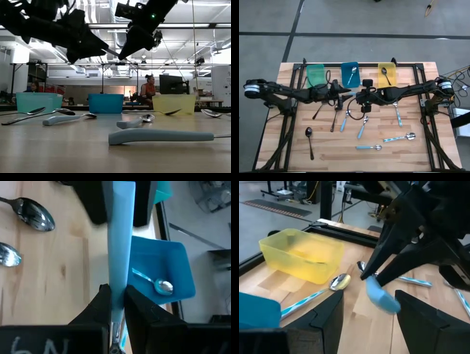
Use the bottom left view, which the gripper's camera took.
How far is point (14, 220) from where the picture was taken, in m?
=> About 0.226 metres.
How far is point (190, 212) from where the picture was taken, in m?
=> About 2.596 metres.
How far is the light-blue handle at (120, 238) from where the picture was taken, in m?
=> About 0.091 metres.
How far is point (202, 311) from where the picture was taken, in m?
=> About 2.094 metres.
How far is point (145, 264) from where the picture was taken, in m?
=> About 0.375 metres.
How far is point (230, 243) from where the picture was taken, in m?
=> About 3.333 metres.
